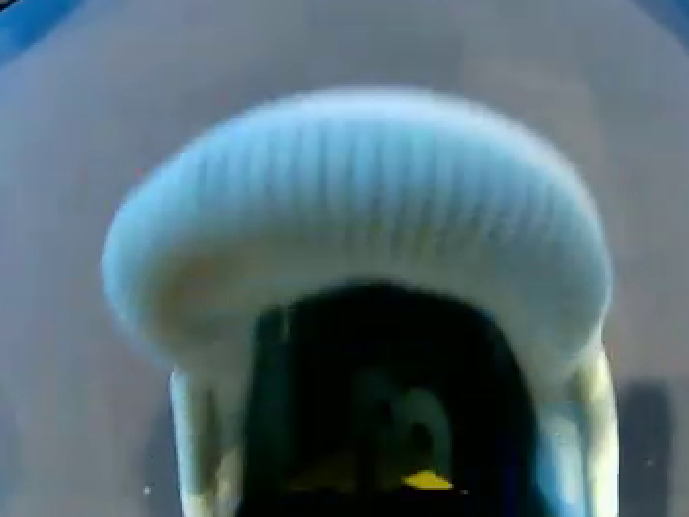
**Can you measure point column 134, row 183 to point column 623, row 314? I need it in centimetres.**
20.5

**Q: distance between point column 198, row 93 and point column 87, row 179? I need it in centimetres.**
6.3

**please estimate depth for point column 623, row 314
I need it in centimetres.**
13.4

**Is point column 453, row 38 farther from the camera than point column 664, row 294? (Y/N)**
Y

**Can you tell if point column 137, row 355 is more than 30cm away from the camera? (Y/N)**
N

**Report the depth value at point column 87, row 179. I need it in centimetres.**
15.8

